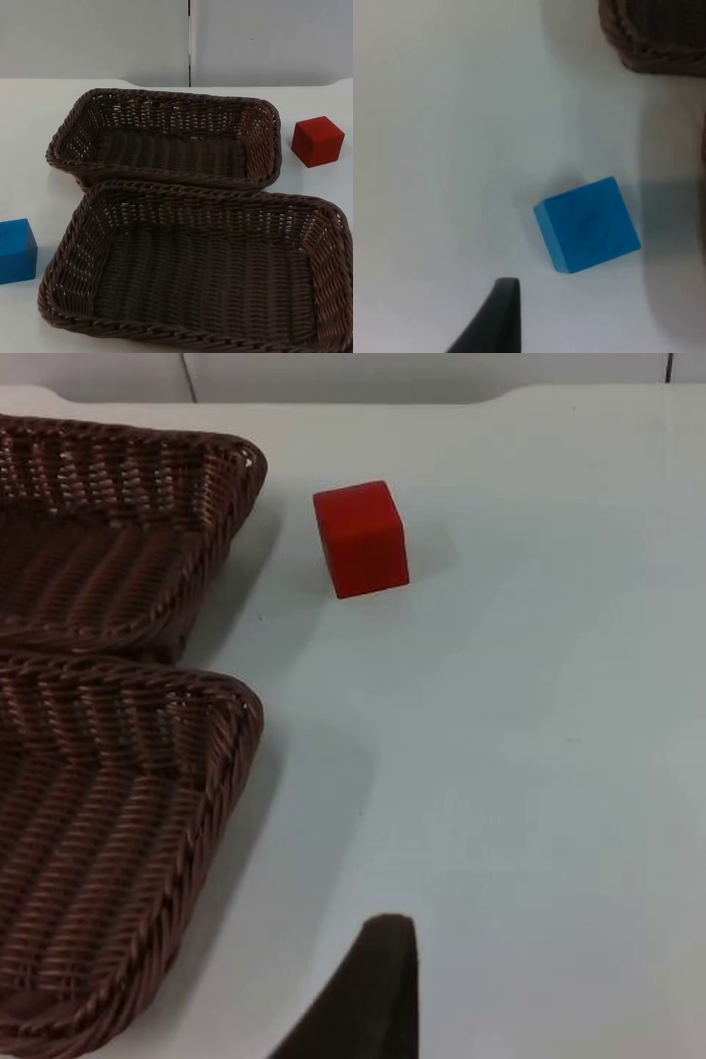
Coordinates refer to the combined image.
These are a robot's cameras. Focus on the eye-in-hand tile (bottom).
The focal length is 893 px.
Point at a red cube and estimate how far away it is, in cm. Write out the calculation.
Location: (360, 537)
Edges: (352, 486), (375, 591)
Apparent size = √((375 - 352)² + (591 - 486)²) = 107 px
Actual size ≈ 6.7 cm
Distance = focal length · actual size / apparent size = 893 · 6.7 / 107 = 55.9 cm
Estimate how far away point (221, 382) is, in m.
0.765
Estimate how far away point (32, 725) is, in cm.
48.4
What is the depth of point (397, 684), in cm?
53.0
